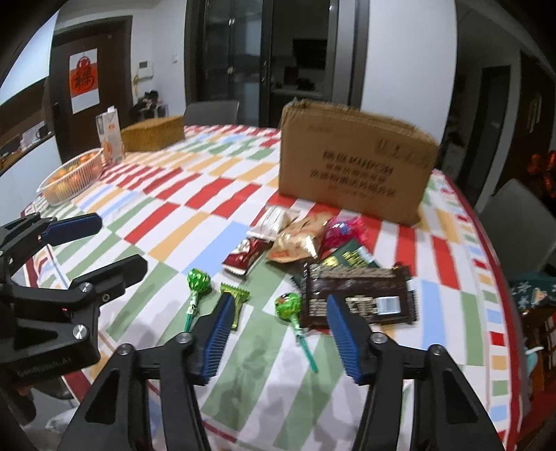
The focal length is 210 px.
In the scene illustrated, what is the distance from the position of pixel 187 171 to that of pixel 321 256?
0.370 metres

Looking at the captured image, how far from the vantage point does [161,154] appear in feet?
1.797

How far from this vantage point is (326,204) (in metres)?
0.342

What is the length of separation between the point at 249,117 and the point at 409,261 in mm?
1810

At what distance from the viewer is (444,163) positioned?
8.196 feet

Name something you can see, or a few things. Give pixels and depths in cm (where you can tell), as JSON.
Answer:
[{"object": "dark brown packet", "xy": [358, 291], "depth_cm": 18.3}, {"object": "small green candy", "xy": [235, 295]}, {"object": "open cardboard box", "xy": [354, 167], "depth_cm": 28.1}]

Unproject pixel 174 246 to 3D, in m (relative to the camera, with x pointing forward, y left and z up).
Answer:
(0.259, 0.140, -0.010)

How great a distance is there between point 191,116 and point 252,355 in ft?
3.617

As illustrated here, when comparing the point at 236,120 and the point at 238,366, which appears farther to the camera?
the point at 236,120

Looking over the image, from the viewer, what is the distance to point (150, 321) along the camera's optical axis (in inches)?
6.96

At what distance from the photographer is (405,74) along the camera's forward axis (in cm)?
86.1

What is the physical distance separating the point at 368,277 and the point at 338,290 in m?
0.033

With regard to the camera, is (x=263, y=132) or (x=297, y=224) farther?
(x=263, y=132)

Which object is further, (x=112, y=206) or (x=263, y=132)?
(x=263, y=132)

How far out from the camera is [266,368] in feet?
0.512

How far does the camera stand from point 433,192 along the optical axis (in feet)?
1.417

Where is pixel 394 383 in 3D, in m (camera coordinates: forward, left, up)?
(0.049, -0.036, -0.046)

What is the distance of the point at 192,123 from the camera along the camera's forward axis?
0.886 metres
